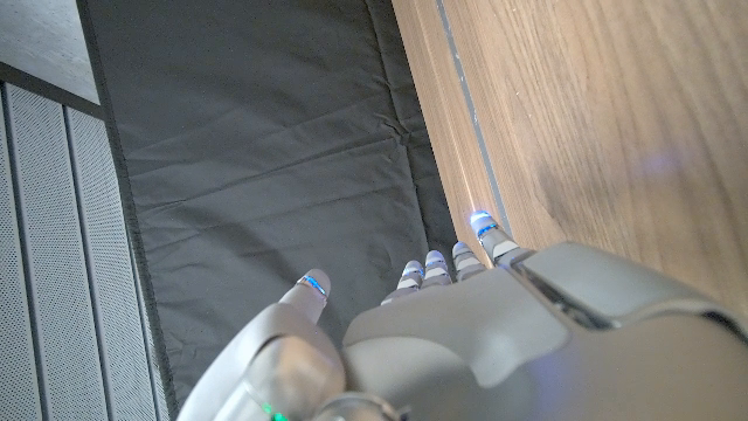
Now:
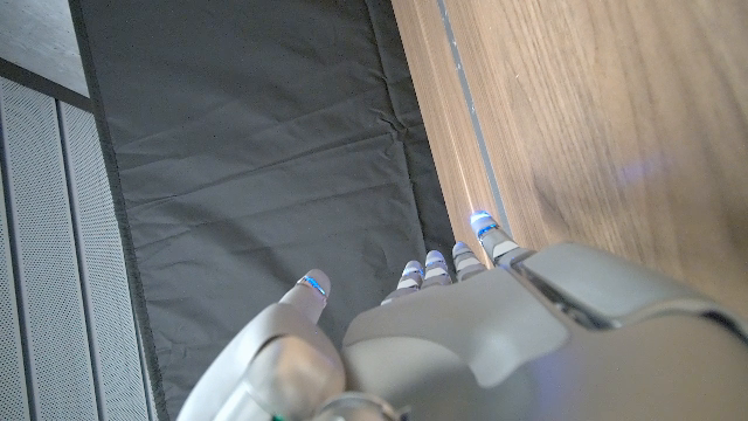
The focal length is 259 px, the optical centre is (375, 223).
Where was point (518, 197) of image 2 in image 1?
[519, 203]
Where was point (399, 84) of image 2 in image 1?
[401, 90]
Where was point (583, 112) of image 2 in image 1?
[577, 132]
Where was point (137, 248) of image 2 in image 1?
[147, 251]
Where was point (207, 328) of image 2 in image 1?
[216, 328]
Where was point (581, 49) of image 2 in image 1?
[575, 76]
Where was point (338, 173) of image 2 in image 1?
[343, 177]
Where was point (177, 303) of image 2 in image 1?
[186, 305]
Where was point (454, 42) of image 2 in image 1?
[456, 56]
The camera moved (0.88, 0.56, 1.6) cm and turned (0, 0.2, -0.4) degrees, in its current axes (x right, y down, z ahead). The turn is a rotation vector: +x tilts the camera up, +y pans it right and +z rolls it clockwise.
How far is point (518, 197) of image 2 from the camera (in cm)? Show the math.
In image 1: (519, 203)
Lens distortion: small
Corrected for the turn = (519, 203) rotated by (0, -0.2, 0.4) degrees = (518, 204)
Shift in y = 204 − 197 = 7 px, too small to triangulate
Depth by eye ≈ 23.4 cm
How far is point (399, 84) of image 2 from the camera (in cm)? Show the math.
In image 1: (401, 90)
Lens distortion: small, but non-square pixels can throw off triangulation
Depth by eye ≈ 61.1 cm
